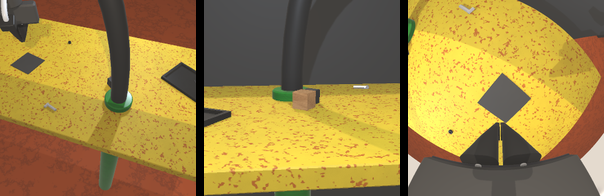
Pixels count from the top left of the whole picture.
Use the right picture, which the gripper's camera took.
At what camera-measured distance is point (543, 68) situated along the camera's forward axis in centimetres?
19.8

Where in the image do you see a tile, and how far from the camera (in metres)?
[504,98], 0.216 metres

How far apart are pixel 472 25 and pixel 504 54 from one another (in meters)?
0.10

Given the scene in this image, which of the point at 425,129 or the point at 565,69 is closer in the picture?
the point at 565,69

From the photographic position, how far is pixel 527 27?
162 mm

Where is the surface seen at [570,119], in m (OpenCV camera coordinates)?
(0.217, 0.072, 0.260)

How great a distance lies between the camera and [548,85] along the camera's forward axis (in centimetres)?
21.3

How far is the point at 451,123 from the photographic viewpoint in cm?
23.7

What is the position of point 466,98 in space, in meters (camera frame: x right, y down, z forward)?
(-0.093, 0.001, 0.212)

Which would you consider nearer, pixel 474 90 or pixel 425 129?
pixel 474 90

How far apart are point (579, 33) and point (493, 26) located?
530mm

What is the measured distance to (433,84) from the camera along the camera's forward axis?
7.56 inches

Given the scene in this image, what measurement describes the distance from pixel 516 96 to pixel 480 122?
118mm

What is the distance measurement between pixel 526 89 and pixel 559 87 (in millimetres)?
91

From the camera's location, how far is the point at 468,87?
20.3 cm

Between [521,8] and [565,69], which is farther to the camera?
[565,69]

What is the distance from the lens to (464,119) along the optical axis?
0.764 feet

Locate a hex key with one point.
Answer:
(466, 9)

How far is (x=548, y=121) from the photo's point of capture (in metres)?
0.25
